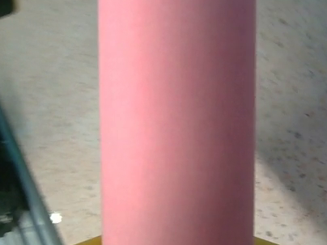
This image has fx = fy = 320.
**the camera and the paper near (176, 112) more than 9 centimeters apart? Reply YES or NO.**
NO.

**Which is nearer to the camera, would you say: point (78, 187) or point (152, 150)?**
Point (152, 150).

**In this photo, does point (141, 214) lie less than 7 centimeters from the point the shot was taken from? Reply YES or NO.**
YES.

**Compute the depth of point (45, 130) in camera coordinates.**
41.3 centimeters.

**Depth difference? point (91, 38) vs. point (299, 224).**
17.4 centimeters.

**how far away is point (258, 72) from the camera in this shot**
25.4 centimeters.

